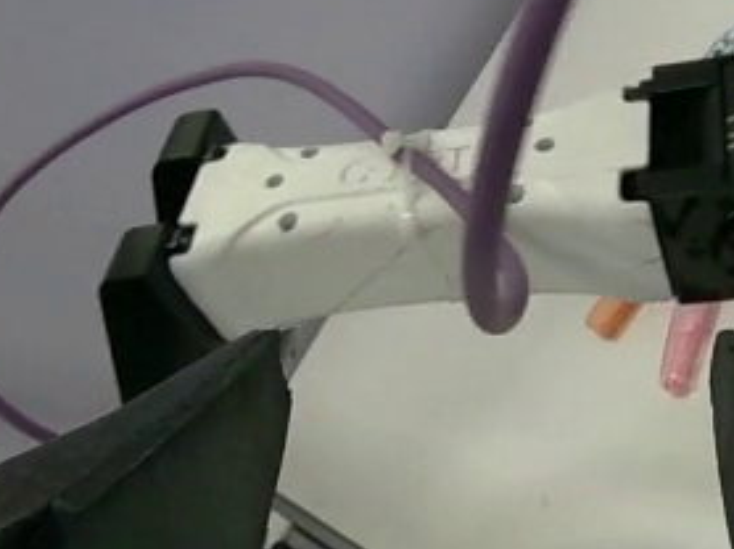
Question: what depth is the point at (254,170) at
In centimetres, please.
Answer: 40.5 centimetres.

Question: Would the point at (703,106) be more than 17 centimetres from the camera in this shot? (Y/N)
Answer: Y.

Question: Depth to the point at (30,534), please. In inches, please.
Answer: 3.3 inches.

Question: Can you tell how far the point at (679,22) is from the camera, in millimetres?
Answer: 833 millimetres.

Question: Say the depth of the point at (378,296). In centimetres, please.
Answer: 39.1 centimetres.

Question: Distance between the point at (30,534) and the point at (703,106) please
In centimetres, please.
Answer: 29.4 centimetres.

